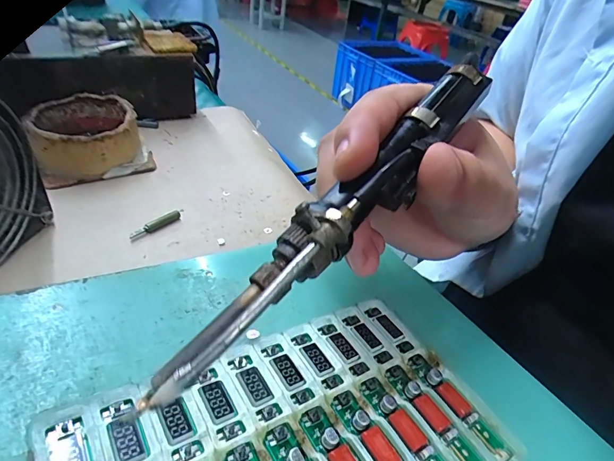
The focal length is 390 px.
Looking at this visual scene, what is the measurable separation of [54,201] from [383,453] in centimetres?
28.5

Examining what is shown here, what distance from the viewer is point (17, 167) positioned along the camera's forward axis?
0.240 meters

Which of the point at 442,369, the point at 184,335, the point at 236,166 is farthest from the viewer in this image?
the point at 236,166

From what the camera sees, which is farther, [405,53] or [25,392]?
[405,53]

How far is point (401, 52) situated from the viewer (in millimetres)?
2455

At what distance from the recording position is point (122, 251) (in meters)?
0.266

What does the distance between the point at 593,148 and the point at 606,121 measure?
14 millimetres

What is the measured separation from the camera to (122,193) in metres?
0.317

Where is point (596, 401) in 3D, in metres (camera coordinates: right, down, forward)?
(0.159, 0.094, 0.214)

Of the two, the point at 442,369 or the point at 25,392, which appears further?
the point at 442,369

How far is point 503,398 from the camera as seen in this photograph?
8.43 inches

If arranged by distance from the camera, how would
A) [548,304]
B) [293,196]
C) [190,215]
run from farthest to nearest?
[293,196] > [190,215] > [548,304]

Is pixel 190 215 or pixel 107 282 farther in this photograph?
pixel 190 215

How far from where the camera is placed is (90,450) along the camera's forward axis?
0.426 feet

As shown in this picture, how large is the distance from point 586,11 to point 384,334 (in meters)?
0.216

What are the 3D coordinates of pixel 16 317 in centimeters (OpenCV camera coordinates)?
(-12.0, 3.6, 16.1)

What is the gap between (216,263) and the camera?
0.218m

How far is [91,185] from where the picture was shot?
1.049 ft

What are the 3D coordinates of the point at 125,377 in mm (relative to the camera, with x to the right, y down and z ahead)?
(-71, 57, 152)

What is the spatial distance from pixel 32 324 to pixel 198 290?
0.229ft

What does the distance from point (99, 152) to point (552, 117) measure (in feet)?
1.064

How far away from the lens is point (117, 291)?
18.6cm

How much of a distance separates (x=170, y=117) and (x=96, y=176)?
0.135 metres
